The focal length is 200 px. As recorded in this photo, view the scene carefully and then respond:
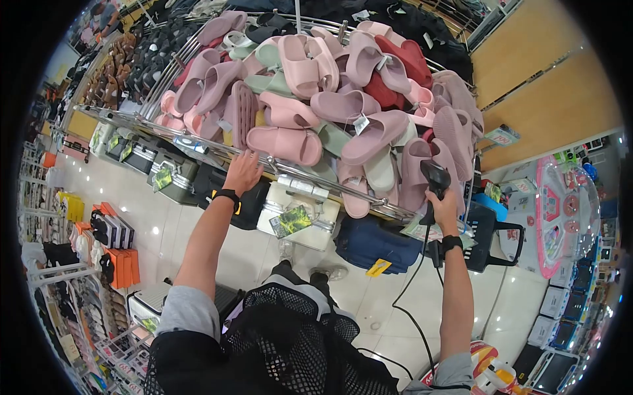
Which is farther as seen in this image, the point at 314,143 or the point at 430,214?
the point at 314,143

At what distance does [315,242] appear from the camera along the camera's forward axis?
90.1 cm

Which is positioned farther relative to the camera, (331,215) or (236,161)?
(331,215)

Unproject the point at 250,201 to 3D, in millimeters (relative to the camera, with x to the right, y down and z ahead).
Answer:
(-337, -11, 885)

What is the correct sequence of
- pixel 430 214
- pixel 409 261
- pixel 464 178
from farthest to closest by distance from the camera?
pixel 409 261 > pixel 464 178 > pixel 430 214

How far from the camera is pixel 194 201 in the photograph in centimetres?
89.6

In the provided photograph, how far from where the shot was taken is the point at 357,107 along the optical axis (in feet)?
1.883

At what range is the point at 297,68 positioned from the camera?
20.74 inches

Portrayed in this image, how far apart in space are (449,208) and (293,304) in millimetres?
444

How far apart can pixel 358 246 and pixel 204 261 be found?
2.436 ft

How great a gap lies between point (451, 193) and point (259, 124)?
0.646m

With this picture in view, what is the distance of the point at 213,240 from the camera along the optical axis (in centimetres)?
29.5

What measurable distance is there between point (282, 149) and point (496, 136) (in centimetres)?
103.2

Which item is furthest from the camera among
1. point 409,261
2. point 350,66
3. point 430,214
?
point 409,261

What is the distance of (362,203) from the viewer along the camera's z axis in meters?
0.682

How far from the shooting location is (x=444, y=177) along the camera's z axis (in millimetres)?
433

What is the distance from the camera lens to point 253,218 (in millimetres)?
905

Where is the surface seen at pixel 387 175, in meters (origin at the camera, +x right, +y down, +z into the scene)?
(0.190, -0.087, 0.590)

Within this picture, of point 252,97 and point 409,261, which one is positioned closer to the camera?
point 252,97

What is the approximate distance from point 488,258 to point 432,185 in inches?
34.80

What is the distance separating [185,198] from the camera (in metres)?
0.889

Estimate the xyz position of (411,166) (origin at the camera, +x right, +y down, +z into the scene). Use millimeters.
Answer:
(262, -112, 564)

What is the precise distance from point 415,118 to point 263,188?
27.29 inches
